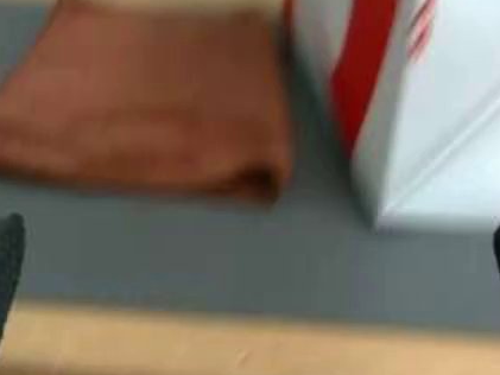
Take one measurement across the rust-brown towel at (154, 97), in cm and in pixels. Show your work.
True size ≈ 20.4 cm
Edges: (2, 83), (287, 110)
Size in the image = √((287 − 2)² + (110 − 83)²) = 286 px
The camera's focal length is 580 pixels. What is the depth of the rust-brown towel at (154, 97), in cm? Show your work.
Distance from the camera = focal length × true size / size in the image = 580 × 20.4 / 286 = 41.4 cm
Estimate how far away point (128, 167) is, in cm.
32.3
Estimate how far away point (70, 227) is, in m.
0.291
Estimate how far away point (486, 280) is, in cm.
27.3
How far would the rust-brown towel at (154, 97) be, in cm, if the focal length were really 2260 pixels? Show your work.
Distance from the camera = focal length × true size / size in the image = 2260 × 20.4 / 286 = 161.2 cm
